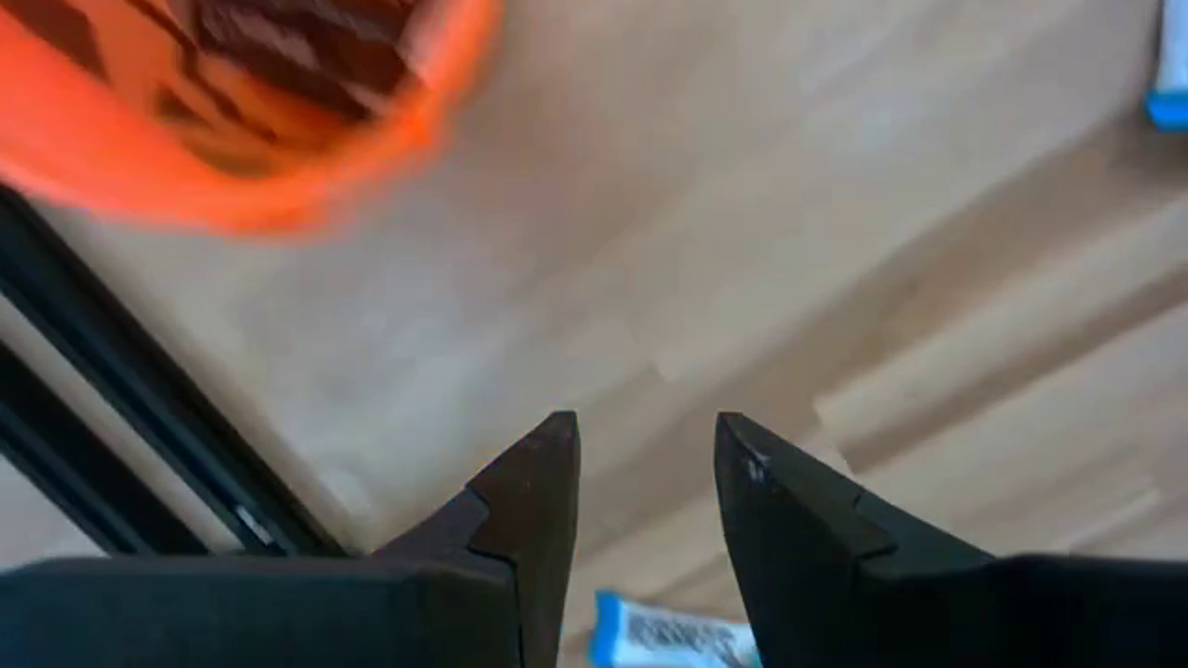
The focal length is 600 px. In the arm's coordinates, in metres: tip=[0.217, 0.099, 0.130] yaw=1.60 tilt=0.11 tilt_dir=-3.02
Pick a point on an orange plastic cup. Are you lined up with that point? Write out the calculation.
Orange plastic cup: pixel (93, 154)
Spot straight below the gripper: (627, 301)
Gap right in the picture ~ -0.131 m
Gap up in the picture ~ 0.054 m
Picture right, in the arm's axes = (cos(yaw), sin(yaw)) = (cos(1.60), sin(1.60)) = (-0.029, 1.000)
Picture up, in the arm's axes = (-sin(yaw), cos(yaw)) = (-1.000, -0.029)
Move = gap right * picture right + gap up * picture up = -0.131 * (-0.029, 1.000) + 0.054 * (-1.000, -0.029) = (-0.050, -0.133) m
Target = tip + move = (0.217, 0.099) + (-0.050, -0.133) = (0.167, -0.034) m
Distance to move = sqrt((-0.050)**2 + (-0.133)**2) = 0.142 m
Lined up (within 0.02 m)? 0.142 >= 0.02, so no
